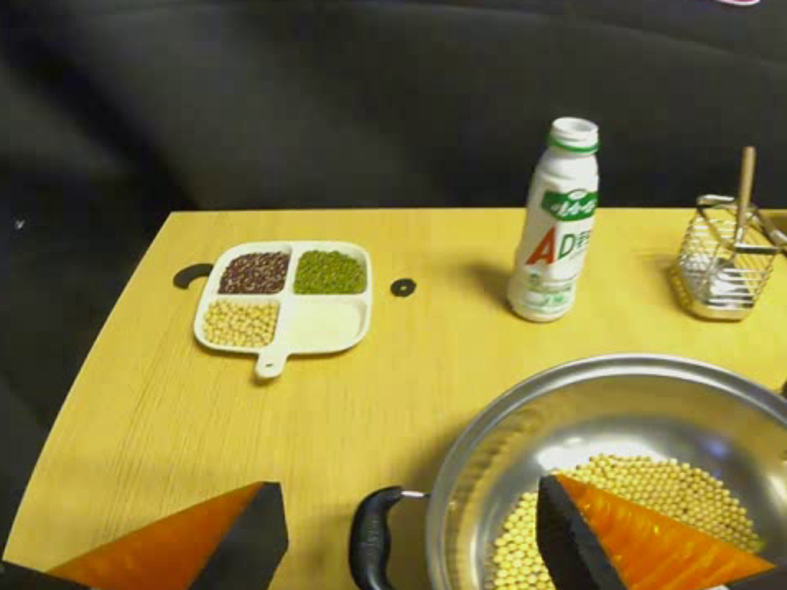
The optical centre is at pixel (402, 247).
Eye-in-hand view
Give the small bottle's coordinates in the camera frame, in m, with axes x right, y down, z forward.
(0.127, -0.056, 0.403)
